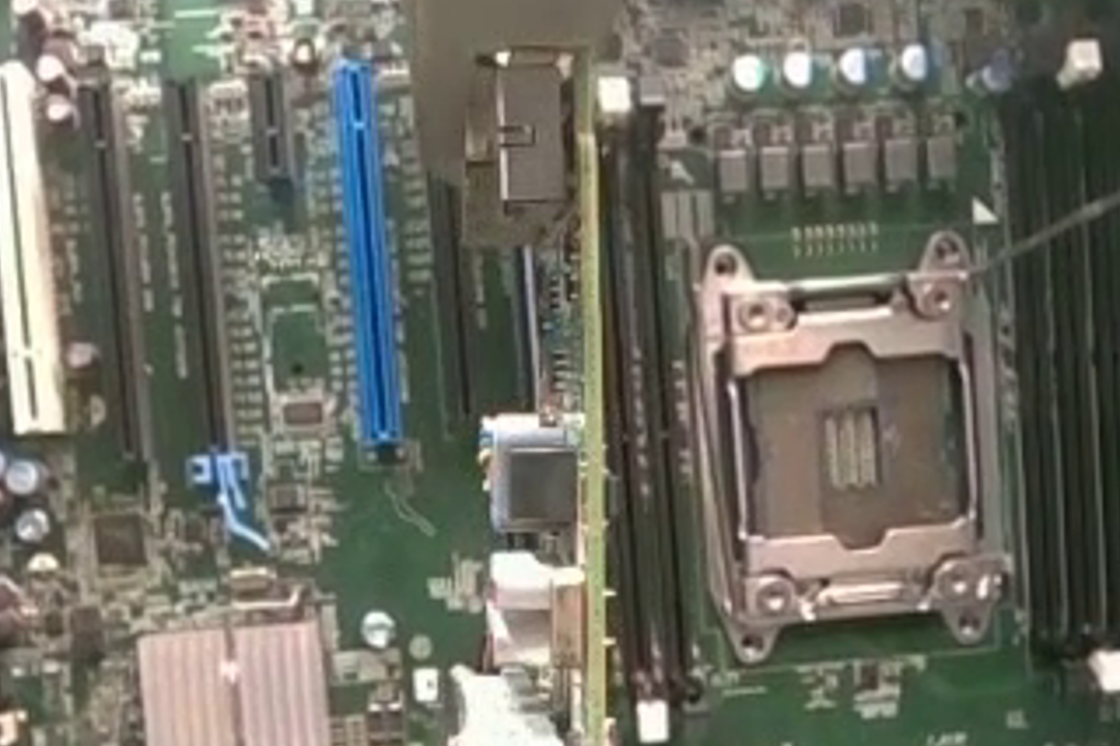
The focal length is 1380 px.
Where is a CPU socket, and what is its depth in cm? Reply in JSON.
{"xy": [848, 474], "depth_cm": 34.4}
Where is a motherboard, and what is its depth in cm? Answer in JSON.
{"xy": [257, 415], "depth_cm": 34.0}
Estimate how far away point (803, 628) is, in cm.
34.8
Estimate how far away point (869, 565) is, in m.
0.343
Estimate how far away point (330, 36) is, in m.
0.335
